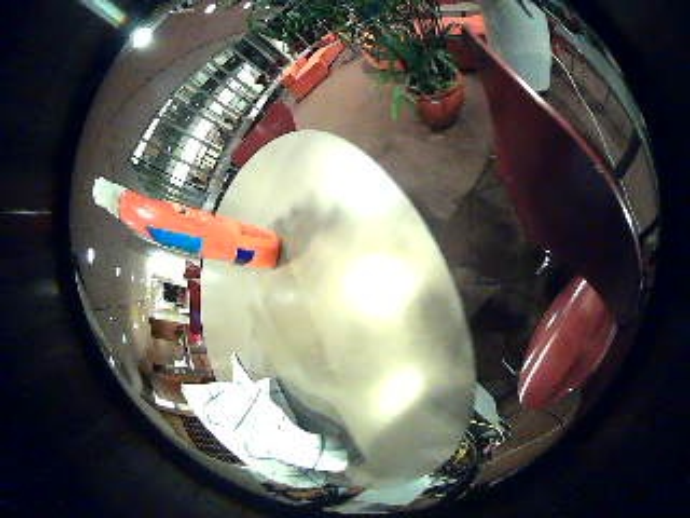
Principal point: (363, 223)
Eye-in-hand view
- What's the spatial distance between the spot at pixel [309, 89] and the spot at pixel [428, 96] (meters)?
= 3.13
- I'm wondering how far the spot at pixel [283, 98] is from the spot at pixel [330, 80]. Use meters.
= 1.66
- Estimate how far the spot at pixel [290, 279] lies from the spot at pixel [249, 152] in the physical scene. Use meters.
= 0.82
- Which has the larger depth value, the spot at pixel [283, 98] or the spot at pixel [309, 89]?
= spot at pixel [283, 98]
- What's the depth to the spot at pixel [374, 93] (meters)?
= 1.59
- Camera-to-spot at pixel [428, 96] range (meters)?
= 0.74
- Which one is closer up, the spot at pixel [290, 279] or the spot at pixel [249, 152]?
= spot at pixel [290, 279]
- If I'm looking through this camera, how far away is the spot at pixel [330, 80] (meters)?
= 2.52
